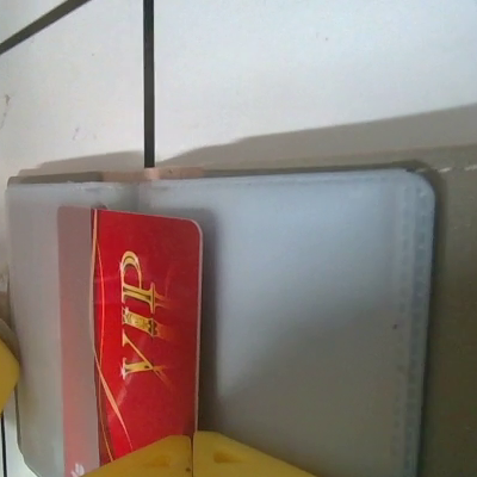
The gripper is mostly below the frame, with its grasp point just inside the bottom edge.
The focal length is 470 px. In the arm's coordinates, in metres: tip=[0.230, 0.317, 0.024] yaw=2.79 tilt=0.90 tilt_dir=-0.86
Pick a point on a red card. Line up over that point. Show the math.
Red card: at (148, 341)
Spot straight below the gripper: (237, 441)
Gap right in the picture ≈ -0.010 m
Gap up in the picture ≈ 0.023 m
Picture right, in the arm's axes = (cos(yaw), sin(yaw)) = (cos(2.79), sin(2.79)) = (-0.939, 0.344)
Picture up, in the arm's axes = (-sin(yaw), cos(yaw)) = (-0.344, -0.939)
Move = gap right · picture right + gap up · picture up = -0.010 · (-0.939, 0.344) + 0.023 · (-0.344, -0.939) = (0.001, -0.025) m
New position = tip + move = (0.230, 0.317) + (0.001, -0.025) = (0.231, 0.292) m
Distance to move = √(0.001² + (-0.025)²) = 0.025 m
Lined up before moving (within 0.02 m)? 0.025 ≥ 0.02, so no
